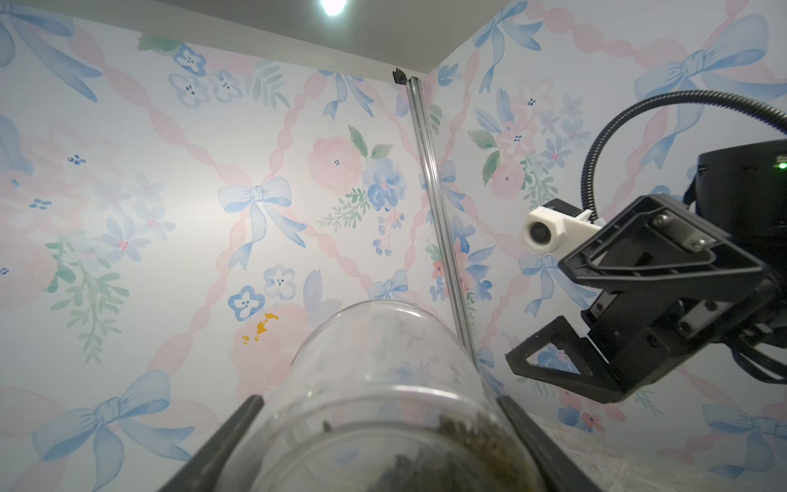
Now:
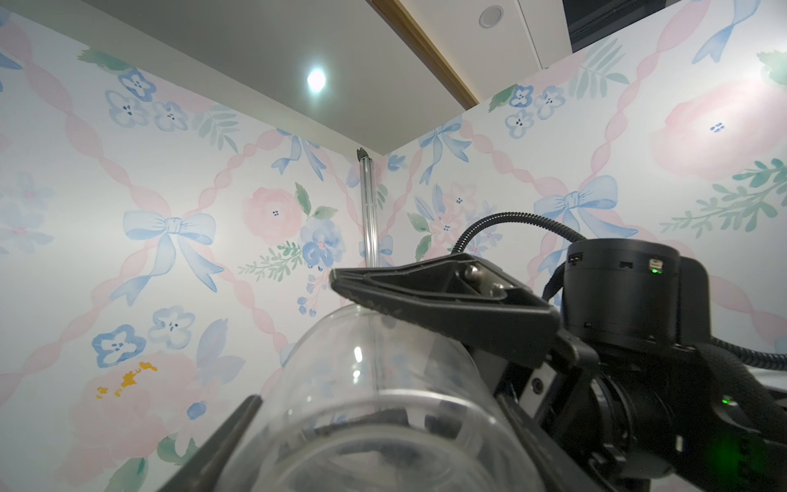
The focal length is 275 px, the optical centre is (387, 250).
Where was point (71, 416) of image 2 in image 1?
[231, 358]
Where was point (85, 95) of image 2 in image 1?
[154, 85]
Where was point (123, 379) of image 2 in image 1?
[257, 328]
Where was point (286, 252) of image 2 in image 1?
[354, 199]
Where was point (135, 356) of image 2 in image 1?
[260, 309]
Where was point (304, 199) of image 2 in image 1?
[359, 142]
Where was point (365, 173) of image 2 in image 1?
[413, 96]
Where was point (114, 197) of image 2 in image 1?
[205, 178]
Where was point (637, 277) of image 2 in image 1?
moved
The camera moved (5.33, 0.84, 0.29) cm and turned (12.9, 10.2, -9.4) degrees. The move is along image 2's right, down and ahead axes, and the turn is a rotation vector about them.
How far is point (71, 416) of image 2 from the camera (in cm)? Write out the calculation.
Same point in image 1: (231, 358)
Lens distortion: small, but non-square pixels can throw off triangulation
Depth by eye ≈ 39.5 cm
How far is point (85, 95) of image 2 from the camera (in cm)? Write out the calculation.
Same point in image 1: (154, 85)
Lens distortion: small, but non-square pixels can throw off triangulation
Depth by eye ≈ 45.7 cm
